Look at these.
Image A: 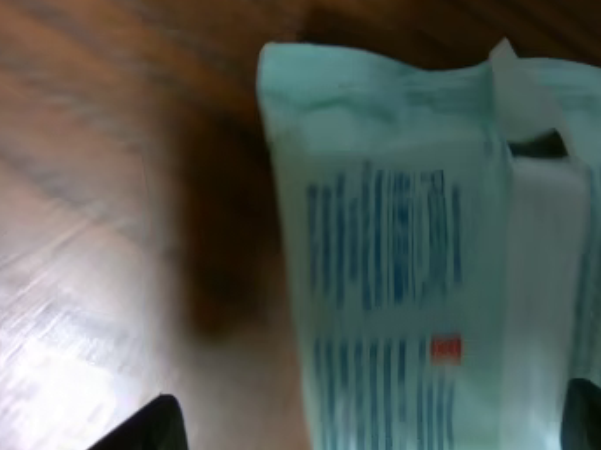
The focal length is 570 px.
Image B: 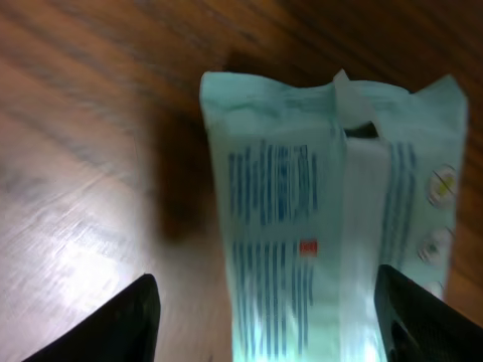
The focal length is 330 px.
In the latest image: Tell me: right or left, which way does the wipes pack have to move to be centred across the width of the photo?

left

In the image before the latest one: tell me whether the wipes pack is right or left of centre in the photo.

right

